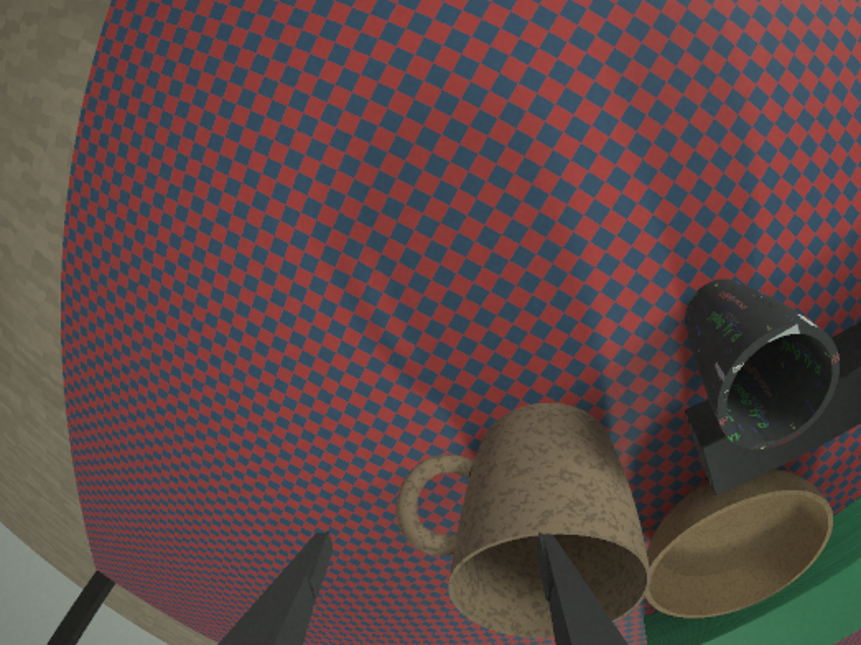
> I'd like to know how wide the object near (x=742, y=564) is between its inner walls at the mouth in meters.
~0.129 meters
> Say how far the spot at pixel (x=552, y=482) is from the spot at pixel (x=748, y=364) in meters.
~0.112 meters
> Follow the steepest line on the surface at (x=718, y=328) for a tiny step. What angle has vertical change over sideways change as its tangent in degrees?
~83°
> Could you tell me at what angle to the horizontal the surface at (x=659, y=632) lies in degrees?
~90°
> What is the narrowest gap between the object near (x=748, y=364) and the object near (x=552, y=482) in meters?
~0.052 meters
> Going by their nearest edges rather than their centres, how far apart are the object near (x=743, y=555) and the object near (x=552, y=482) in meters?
~0.040 meters
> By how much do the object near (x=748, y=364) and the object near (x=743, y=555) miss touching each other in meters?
~0.071 meters
